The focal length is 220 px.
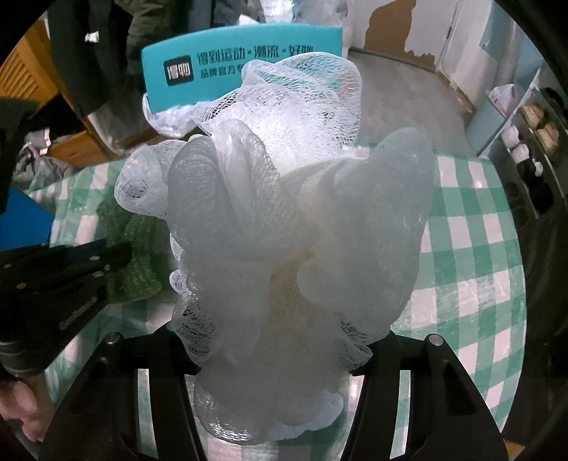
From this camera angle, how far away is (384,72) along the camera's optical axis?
889 mm

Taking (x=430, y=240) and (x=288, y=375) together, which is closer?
(x=288, y=375)

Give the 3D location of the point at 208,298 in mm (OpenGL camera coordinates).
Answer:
(-23, -24, -70)

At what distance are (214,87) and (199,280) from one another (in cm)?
35.5

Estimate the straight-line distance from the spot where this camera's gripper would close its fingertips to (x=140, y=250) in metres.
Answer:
0.12

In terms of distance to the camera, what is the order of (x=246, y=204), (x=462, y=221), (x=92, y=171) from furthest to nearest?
1. (x=92, y=171)
2. (x=462, y=221)
3. (x=246, y=204)

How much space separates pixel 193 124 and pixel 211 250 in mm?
356

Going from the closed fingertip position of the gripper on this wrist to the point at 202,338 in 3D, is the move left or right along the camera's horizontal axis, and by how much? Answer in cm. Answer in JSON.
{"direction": "left", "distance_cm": 2.8}

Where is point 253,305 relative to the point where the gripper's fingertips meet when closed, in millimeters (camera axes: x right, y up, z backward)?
(-8, 11, 58)

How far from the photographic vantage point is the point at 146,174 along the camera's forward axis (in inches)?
3.45

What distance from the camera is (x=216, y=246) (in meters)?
0.07

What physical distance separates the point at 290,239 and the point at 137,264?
14.7 centimetres

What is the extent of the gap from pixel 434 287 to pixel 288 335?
0.17 m

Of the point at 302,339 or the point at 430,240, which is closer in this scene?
the point at 302,339

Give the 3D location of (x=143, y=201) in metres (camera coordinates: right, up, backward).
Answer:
(-0.062, 0.013, -0.090)

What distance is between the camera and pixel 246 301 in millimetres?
71

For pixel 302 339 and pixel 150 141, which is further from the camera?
pixel 150 141

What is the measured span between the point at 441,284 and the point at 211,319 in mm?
205

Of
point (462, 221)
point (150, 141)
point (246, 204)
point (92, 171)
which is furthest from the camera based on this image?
point (150, 141)

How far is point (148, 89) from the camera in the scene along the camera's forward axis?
287 millimetres

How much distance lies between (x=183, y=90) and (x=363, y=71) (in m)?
1.06

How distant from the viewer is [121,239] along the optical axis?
5.84 inches

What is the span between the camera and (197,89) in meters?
0.30

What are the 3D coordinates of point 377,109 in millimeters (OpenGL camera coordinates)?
(435, 510, -755)

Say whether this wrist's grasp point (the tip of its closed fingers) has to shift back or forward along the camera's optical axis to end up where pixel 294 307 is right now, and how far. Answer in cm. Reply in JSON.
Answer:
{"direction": "back", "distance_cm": 5.7}

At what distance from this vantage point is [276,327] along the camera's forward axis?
74 millimetres

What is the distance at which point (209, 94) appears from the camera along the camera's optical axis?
1.023ft
